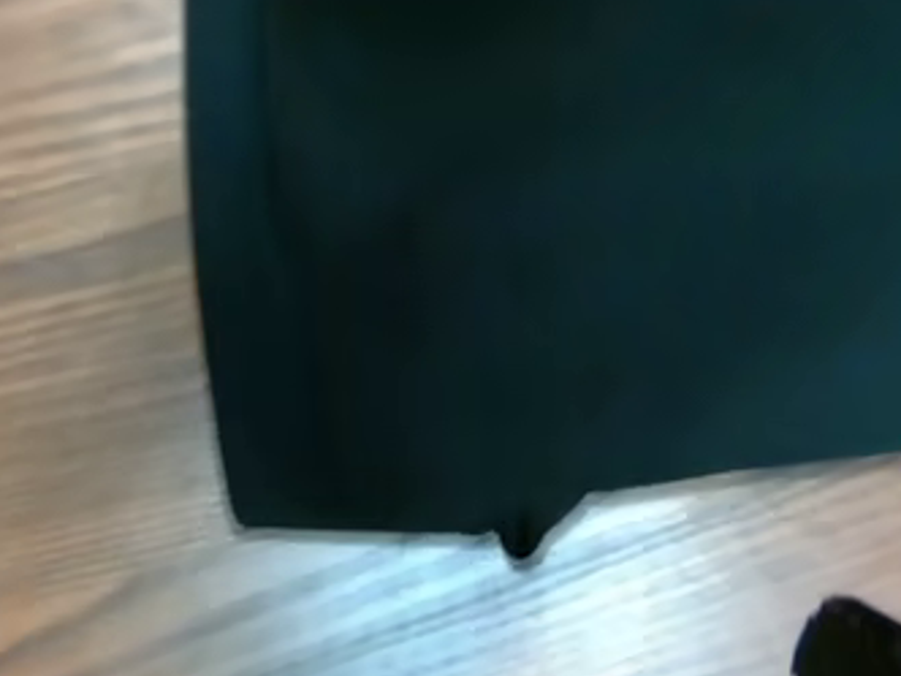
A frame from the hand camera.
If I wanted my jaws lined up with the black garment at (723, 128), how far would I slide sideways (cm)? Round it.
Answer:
Looks like 7 cm to the right.
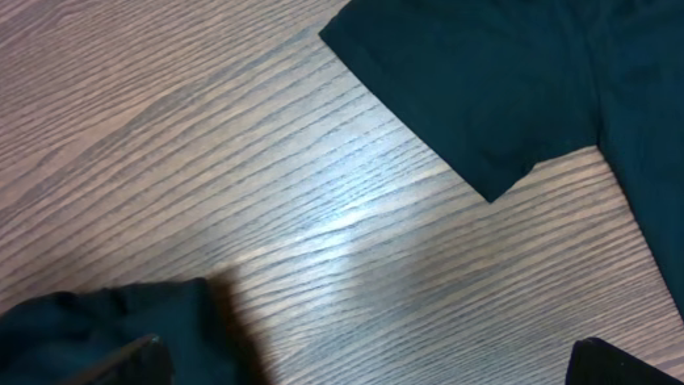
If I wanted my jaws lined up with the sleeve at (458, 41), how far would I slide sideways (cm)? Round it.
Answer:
Looks like 6 cm to the right.
